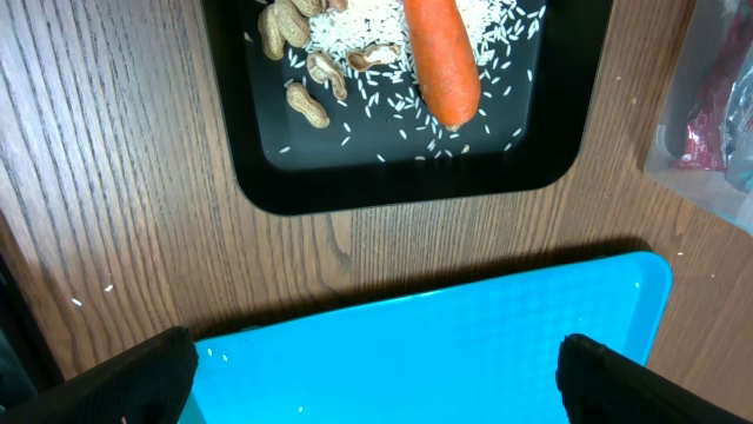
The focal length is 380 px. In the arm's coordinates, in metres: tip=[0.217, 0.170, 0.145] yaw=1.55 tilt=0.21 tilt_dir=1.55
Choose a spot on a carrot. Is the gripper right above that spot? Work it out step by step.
Carrot: pixel (442, 51)
Where the gripper would land: (323, 160)
Gap right in the picture ~ 0.059 m
Gap up in the picture ~ 0.061 m
Picture right, in the arm's axes = (cos(yaw), sin(yaw)) = (cos(1.55), sin(1.55)) = (0.021, 1.000)
Picture up, in the arm's axes = (-sin(yaw), cos(yaw)) = (-1.000, 0.021)
Move = gap right * picture right + gap up * picture up = 0.059 * (0.021, 1.000) + 0.061 * (-1.000, 0.021) = (-0.060, 0.060) m
Goal = tip + move = (0.217, 0.170) + (-0.060, 0.060) = (0.157, 0.230) m
Length of the move = sqrt((-0.060)**2 + 0.060**2) = 0.085 m
Lined up (within 0.02 m)? 0.085 >= 0.02, so no
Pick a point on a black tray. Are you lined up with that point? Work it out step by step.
Black tray: pixel (331, 177)
Where the gripper would land: (323, 160)
Gap right in the picture ~ 0.004 m
Gap up in the picture ~ -0.010 m
Picture right, in the arm's axes = (cos(yaw), sin(yaw)) = (cos(1.55), sin(1.55)) = (0.021, 1.000)
Picture up, in the arm's axes = (-sin(yaw), cos(yaw)) = (-1.000, 0.021)
Move = gap right * picture right + gap up * picture up = 0.004 * (0.021, 1.000) + (-0.010) * (-1.000, 0.021) = (0.010, 0.004) m
Goal = tip + move = (0.217, 0.170) + (0.010, 0.004) = (0.227, 0.174) m
Length of the move = sqrt(0.010**2 + 0.004**2) = 0.011 m
Lined up (within 0.02 m)? 0.011 < 0.02, so yes
